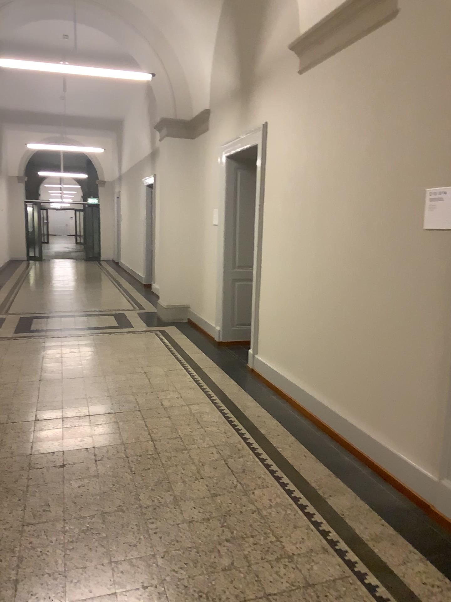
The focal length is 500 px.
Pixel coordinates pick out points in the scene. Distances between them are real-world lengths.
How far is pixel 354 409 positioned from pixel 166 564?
68.4 inches

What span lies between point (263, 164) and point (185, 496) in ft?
10.8

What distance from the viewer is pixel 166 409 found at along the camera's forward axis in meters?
4.10

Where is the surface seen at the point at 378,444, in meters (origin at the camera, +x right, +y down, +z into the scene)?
(0.98, 0.95, 3.16)

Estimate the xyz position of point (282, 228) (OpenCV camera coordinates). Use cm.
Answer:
(53, -61, 460)

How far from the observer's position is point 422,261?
2.78 meters

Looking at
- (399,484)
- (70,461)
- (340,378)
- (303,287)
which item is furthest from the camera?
(303,287)

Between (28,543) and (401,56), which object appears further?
(401,56)

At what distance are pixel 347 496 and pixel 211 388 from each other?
2040 millimetres

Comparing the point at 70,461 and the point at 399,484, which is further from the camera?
the point at 70,461

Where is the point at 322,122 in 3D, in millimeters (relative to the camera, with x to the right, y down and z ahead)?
(753, -1331, 3854)

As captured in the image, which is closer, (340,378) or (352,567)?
(352,567)

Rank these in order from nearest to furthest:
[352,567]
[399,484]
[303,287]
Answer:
[352,567], [399,484], [303,287]

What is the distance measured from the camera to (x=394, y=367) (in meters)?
3.04

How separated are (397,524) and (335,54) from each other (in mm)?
3151

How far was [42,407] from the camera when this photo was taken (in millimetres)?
4043

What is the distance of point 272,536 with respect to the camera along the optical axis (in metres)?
2.46

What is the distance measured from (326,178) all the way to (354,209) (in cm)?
48

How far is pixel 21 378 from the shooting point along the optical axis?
185 inches

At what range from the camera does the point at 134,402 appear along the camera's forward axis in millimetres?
4219

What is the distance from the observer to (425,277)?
9.08ft

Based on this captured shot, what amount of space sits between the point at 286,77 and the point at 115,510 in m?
3.79

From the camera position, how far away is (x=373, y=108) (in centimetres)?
321
